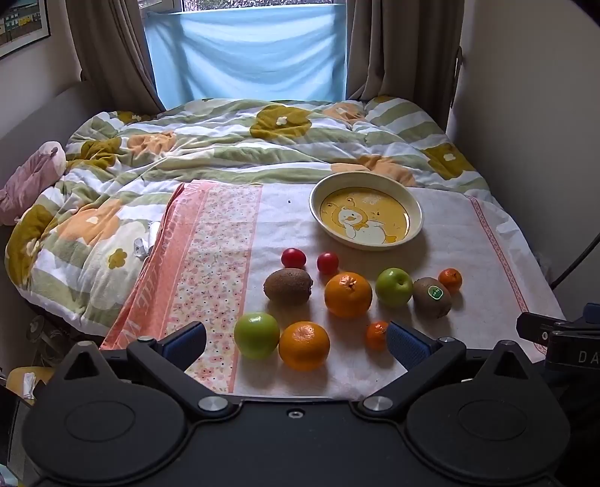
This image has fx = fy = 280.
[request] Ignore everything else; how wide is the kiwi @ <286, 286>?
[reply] Roughly 6.1 centimeters.
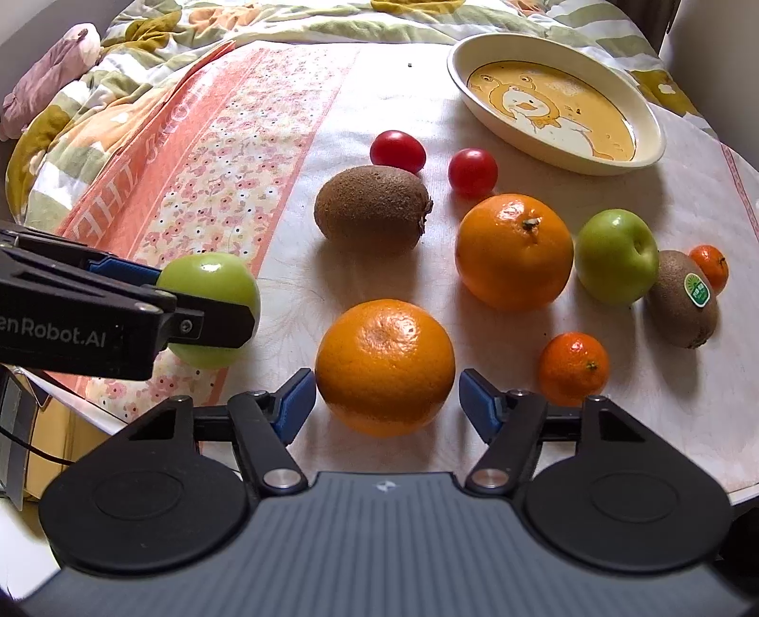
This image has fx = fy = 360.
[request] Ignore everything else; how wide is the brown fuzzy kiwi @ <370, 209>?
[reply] Roughly 5.9 centimeters.
